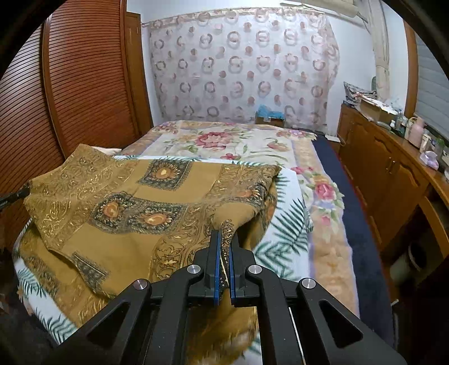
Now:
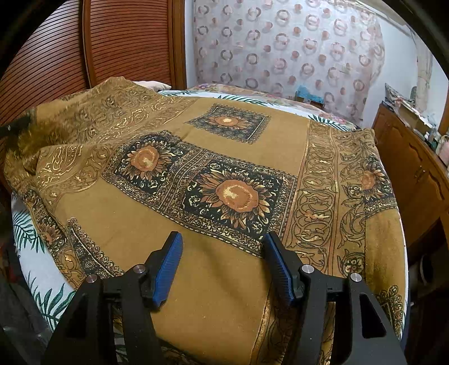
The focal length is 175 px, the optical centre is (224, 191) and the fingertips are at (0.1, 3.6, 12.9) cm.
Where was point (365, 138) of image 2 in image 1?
[267, 170]
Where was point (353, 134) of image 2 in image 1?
[259, 167]
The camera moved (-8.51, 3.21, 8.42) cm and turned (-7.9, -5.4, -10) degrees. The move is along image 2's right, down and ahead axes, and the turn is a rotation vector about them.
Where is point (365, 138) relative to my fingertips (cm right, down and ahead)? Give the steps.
In image 1: (267, 170)
Lens distortion: too large to triangulate
Depth ≈ 17.2 cm
Right of the camera ≈ 19.6 cm
Down from the camera ≈ -7.3 cm
Offset = (right, down, depth) − fingertips = (19.6, -7.3, 17.2) − (0.1, 3.6, 12.9) = (19.5, -10.9, 4.3) cm
If I closed now, would that point be between the fingertips? no
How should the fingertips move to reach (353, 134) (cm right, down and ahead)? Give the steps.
In image 1: (259, 167)
Lens distortion: too large to triangulate
Depth ≈ 20.1 cm
Right of the camera ≈ 19.8 cm
Down from the camera ≈ -8.7 cm
Offset = (right, down, depth) − fingertips = (19.8, -8.7, 20.1) − (0.1, 3.6, 12.9) = (19.7, -12.3, 7.2) cm
If I closed now, would that point be between the fingertips? no
